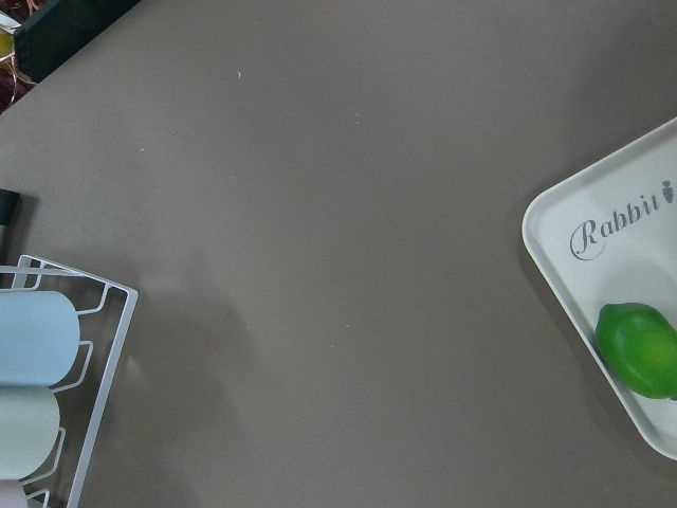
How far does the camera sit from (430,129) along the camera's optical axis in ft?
1.362

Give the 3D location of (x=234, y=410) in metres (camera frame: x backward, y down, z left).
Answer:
(-0.435, 0.135, 0.092)

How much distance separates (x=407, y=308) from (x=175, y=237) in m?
0.225

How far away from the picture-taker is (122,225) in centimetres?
47.4

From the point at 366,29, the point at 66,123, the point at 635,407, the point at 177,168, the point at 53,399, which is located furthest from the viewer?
the point at 66,123

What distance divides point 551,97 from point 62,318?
42.0 centimetres

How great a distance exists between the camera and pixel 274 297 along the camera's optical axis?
0.434 meters

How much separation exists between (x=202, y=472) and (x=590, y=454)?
0.321 metres

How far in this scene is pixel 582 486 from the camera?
368 mm

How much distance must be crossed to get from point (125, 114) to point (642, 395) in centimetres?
50.1

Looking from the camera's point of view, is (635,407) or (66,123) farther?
(66,123)

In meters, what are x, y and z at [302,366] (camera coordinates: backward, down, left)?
(-0.424, 0.095, 0.032)

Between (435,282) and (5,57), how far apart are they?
548 millimetres

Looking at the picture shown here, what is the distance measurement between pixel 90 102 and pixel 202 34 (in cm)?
13.4

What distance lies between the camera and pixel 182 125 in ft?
1.536

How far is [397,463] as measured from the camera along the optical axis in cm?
40.0

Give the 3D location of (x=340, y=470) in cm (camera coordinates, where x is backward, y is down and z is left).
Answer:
(-41.0, 17.8, -0.1)

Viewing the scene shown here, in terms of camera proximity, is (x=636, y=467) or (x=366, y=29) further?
(x=366, y=29)

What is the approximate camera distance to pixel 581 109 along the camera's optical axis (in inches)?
15.33

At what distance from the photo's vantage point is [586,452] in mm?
370

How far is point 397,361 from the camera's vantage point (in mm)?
406

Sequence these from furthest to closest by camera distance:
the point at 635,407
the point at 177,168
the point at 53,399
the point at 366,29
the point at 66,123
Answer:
the point at 66,123 > the point at 177,168 > the point at 366,29 > the point at 53,399 > the point at 635,407
